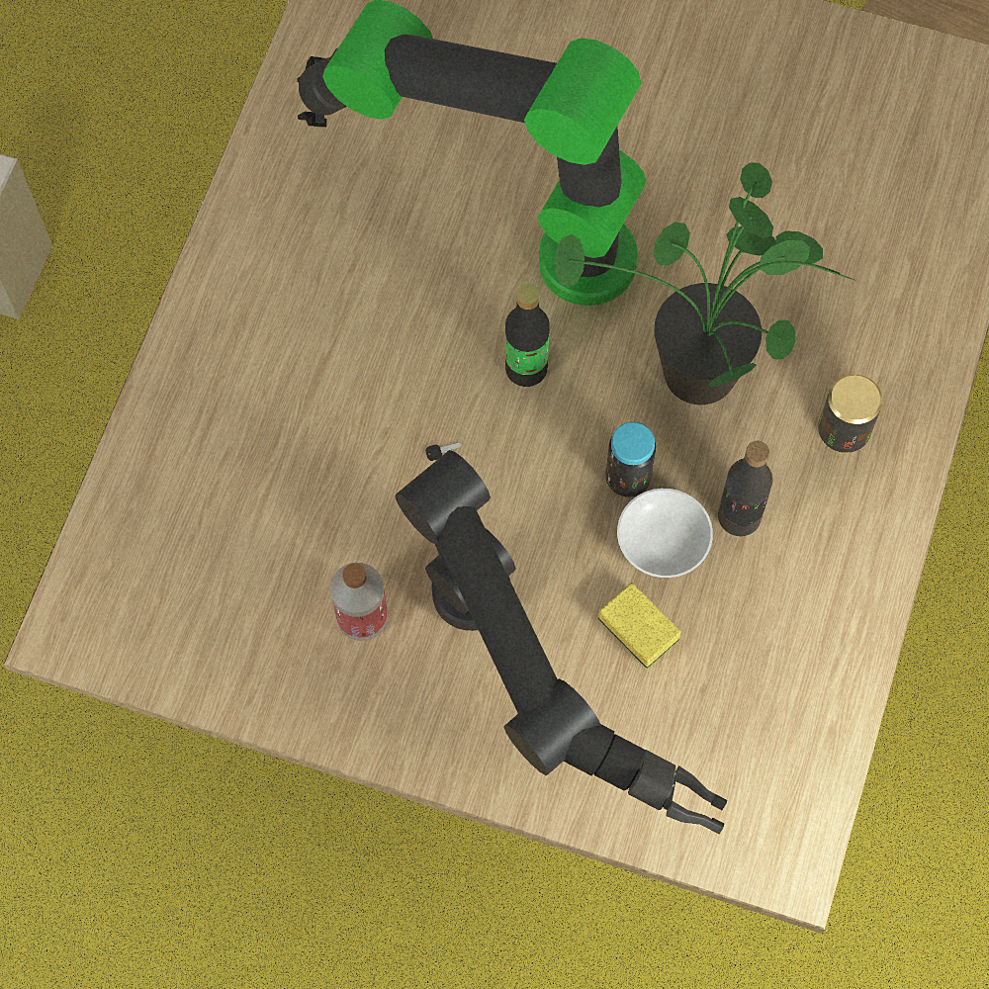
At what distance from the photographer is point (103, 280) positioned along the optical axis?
4.062 meters

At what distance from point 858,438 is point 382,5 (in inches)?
34.40

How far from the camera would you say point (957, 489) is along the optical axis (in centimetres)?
390.1

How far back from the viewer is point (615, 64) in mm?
2741

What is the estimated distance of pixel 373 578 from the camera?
2838mm

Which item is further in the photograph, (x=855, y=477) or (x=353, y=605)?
(x=855, y=477)

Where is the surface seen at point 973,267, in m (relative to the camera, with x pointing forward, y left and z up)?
(3.155, -0.693, 0.328)

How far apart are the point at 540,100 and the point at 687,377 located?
44.9cm

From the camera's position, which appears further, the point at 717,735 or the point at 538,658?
the point at 717,735

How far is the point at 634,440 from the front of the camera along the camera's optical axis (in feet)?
9.573

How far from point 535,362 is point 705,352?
0.237 metres

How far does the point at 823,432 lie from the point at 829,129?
1.653ft

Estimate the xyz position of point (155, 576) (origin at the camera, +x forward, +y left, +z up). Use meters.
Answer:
(2.986, 0.463, -0.112)

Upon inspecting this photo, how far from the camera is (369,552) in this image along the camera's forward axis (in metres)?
2.998

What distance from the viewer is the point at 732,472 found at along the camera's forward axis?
287.5 cm

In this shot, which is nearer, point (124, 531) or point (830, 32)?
point (124, 531)

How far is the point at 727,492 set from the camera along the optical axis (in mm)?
2905
